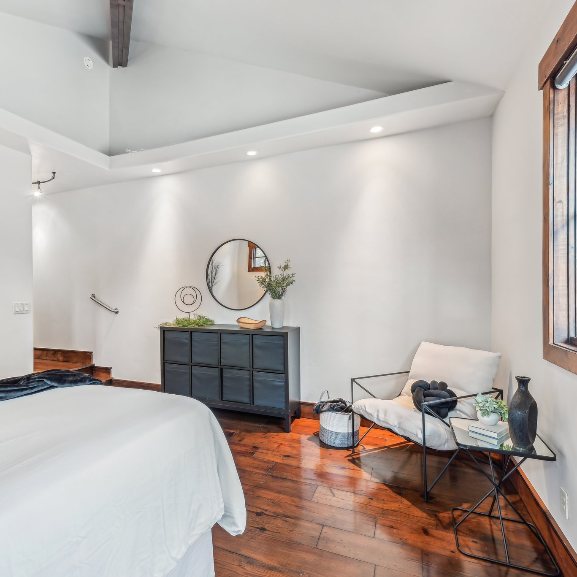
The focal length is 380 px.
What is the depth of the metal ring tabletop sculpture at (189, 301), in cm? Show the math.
Edges: (190, 286), (190, 317)
Real size ≈ 32.6 cm
Size in pixels = 317 − 286 = 31 px
Depth = focal length × real size ÷ size in pixels = 380 × 32.6 ÷ 31 = 399.6 cm
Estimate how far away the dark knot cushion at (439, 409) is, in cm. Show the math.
Edges: (413, 400), (457, 400)
Real size ≈ 27.4 cm
Size in pixels = 457 − 413 = 44 px
Depth = focal length × real size ÷ size in pixels = 380 × 27.4 ÷ 44 = 236.6 cm
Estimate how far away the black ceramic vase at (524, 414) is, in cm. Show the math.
Edges: (525, 376), (520, 452)
Real size ≈ 33.7 cm
Size in pixels = √((525 − 520)² + (452 − 376)²) = 76 px
Depth = focal length × real size ÷ size in pixels = 380 × 33.7 ÷ 76 = 168.5 cm
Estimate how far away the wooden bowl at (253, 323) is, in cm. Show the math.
Edges: (236, 321), (264, 325)
Real size ≈ 25.9 cm
Size in pixels = √((264 − 236)² + (325 − 321)²) = 28 px
Depth = focal length × real size ÷ size in pixels = 380 × 25.9 ÷ 28 = 351.5 cm
